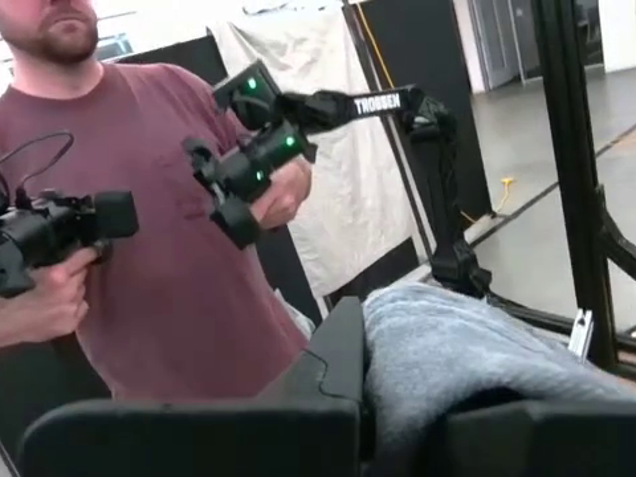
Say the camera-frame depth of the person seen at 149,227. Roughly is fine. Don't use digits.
Sixty-three centimetres

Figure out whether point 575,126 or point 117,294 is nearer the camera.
Point 575,126

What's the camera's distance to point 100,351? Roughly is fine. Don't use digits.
Sixty-five centimetres

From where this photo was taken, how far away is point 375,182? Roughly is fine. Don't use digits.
Two hundred sixty-two centimetres

